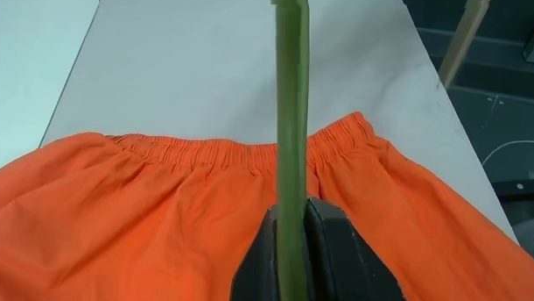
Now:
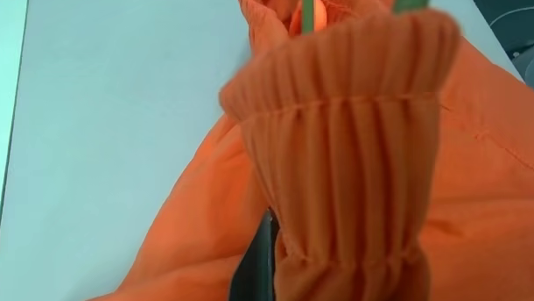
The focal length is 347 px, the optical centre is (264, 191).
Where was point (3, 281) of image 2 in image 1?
out of view
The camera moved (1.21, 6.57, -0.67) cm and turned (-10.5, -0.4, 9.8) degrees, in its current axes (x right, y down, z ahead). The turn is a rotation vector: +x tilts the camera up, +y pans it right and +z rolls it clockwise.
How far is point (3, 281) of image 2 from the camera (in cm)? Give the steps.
In image 1: out of view, so can't triangulate
Estimated depth ≈ 23.4 cm
